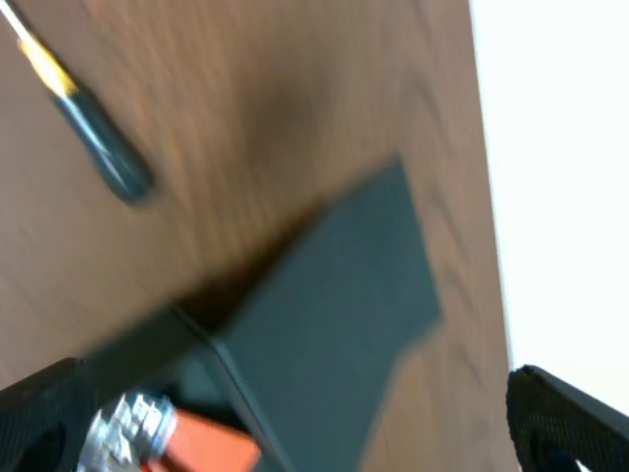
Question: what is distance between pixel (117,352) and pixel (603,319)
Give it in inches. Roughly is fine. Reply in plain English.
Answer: The 3D distance between pixel (117,352) and pixel (603,319) comes to 20 inches.

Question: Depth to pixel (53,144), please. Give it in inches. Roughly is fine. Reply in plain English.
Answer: Relative to the camera, pixel (53,144) sits at a depth of 9 inches.

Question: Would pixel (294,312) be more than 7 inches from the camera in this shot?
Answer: yes

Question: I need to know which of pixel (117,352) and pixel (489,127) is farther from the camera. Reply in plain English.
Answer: Depth comparison of pixel (117,352) and pixel (489,127): the farther is pixel (489,127).

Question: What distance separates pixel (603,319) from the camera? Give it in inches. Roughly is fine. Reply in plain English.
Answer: The estimated depth of pixel (603,319) from the camera is 19 inches.

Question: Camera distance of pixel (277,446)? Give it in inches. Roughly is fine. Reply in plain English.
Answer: The depth of pixel (277,446) is 10 inches.

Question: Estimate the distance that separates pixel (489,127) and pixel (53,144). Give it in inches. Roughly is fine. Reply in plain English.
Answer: The real-world distance between pixel (489,127) and pixel (53,144) is approximately 16 inches.

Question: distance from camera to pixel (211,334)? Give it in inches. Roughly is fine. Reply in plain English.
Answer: Pixel (211,334) appears at a camera distance of 9 inches.

